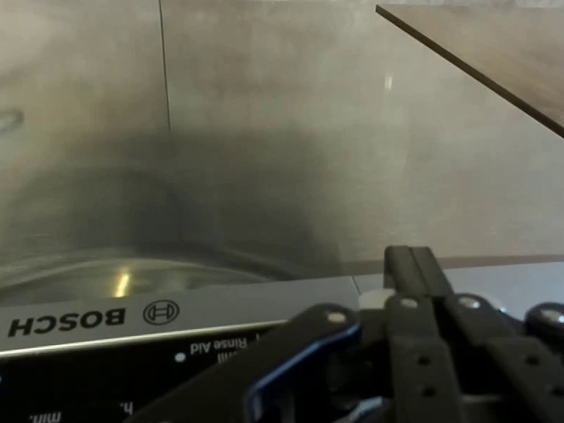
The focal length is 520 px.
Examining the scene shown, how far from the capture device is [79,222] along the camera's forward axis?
0.26 m

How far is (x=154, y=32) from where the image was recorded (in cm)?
59.1

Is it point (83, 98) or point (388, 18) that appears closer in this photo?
point (83, 98)

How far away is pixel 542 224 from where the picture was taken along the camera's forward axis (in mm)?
267

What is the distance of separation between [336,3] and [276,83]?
412 millimetres

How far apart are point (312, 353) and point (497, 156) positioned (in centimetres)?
27.6

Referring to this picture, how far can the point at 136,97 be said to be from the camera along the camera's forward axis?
1.356ft

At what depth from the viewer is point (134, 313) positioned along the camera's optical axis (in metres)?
0.18

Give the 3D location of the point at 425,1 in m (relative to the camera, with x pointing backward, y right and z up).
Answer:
(-0.863, 0.242, 0.354)

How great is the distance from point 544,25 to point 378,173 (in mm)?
567

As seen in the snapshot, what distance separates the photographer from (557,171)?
0.32 meters

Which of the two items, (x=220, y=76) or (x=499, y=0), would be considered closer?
(x=220, y=76)

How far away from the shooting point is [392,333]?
0.11 m

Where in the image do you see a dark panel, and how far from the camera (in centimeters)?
(74, 409), 15.1 centimeters

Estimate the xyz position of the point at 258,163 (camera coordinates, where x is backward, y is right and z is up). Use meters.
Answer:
(-0.319, -0.014, 0.029)

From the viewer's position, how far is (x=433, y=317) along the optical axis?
119mm

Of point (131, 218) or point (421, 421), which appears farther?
point (131, 218)

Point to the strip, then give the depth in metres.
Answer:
(88,335), 0.170 metres

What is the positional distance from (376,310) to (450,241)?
0.13m
